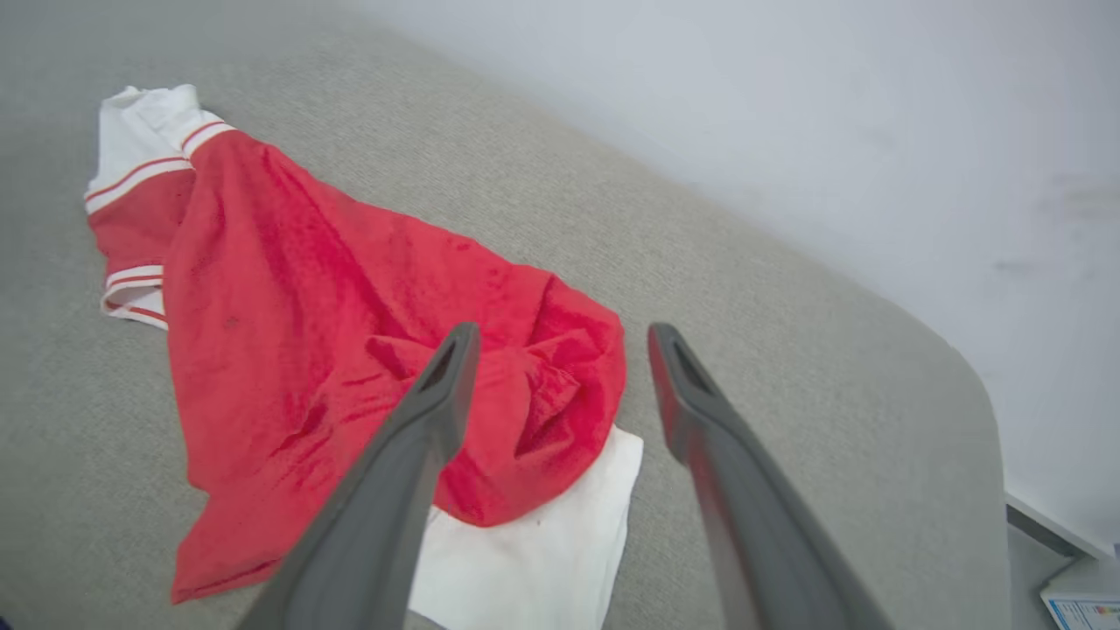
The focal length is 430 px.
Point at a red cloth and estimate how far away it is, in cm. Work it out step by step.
Location: (320, 287)
Opposite edges: (172, 373), (567, 286)
Span in pixels = √((567 − 172)² + (373 − 286)²) = 404 px
Actual span ≈ 22.6 cm
Distance from the camera = focal length × actual span ÷ span in pixels = 430 × 22.6 ÷ 404 = 24.1 cm
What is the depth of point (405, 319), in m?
0.252
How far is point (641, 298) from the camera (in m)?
0.322
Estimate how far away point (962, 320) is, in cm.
51.5
